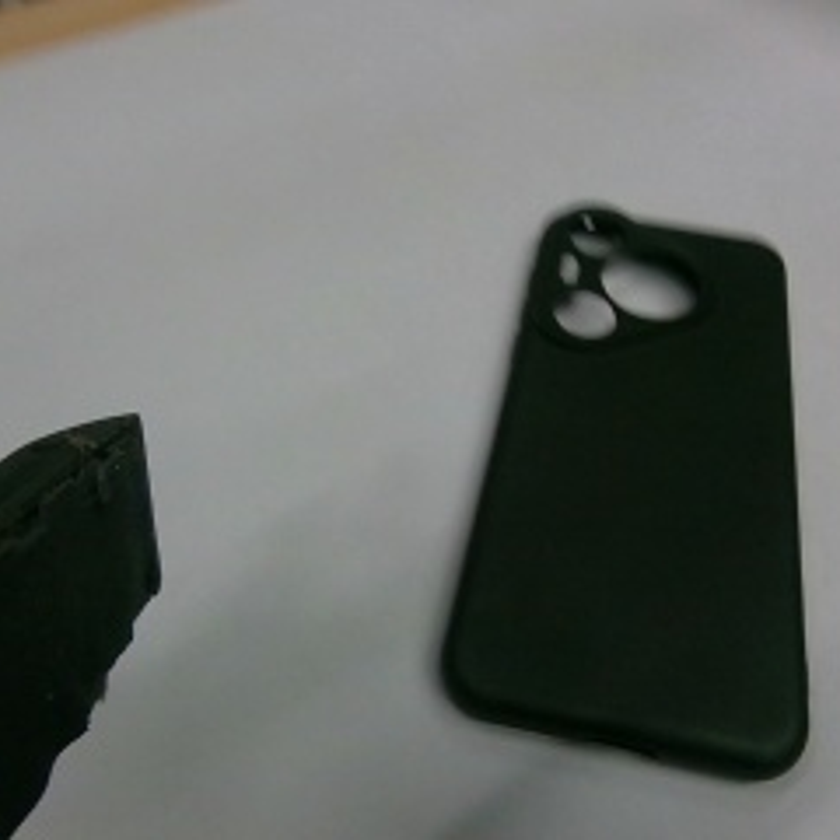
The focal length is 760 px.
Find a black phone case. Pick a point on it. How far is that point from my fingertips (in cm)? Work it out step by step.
Where the fingertips would meet: pixel (527, 464), depth ≈ 11.2 cm
Black phone case: pixel (635, 509), depth ≈ 18.4 cm
Ahead = object depth - fingertip depth = 18.4 - 11.2 = 7.2 cm
Right of the fingertips ≈ 3.3 cm
Down from the fingertips ≈ 1.5 cm
Total distance = sqrt(ahead^2 + right^2 + down^2) = sqrt(7.2^2 + 3.3^2 + 1.5^2) = 8.1 cm
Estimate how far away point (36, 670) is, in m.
0.066
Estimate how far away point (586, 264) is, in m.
0.240
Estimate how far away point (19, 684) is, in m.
0.064
